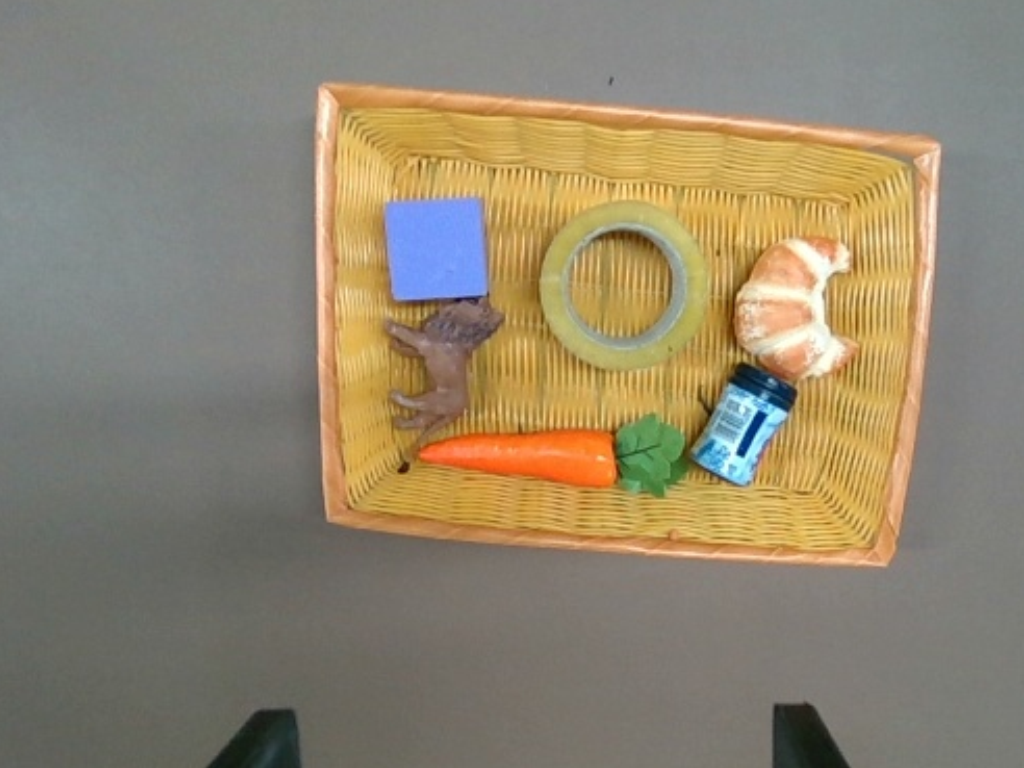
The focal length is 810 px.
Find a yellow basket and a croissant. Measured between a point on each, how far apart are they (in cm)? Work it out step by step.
Yellow basket: at (750, 184), depth ≈ 54.2 cm
Croissant: at (783, 329), depth ≈ 53.7 cm
Gap in the image plane ≈ 10.1 cm
Depth gap = 54.2 - 53.7 = 0.5 cm
Straight-line distance = sqrt(gap in the image plane^2 + depth gap^2) = sqrt(10.1^2 + 0.5^2) = 10.1 cm
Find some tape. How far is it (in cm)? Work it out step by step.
Position in the image: (658, 344)
Edges: (540, 286), (708, 286)
Size in pixels = 708 - 540 = 168 px
Physical size ≈ 11.3 cm
Depth = focal length * physical size / size in pixels = 810 * 11.3 / 168 = 54.5 cm
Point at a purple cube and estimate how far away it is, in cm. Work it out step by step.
Position in the image: (436, 236)
Edges: (432, 200), (439, 298)
Size in pixels = sqrt((439 - 432)^2 + (298 - 200)^2) = 98 px
Physical size ≈ 6.0 cm
Depth = focal length * physical size / size in pixels = 810 * 6.0 / 98 = 49.6 cm
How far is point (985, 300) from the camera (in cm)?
57.5
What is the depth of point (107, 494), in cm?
58.9
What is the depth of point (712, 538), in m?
0.55
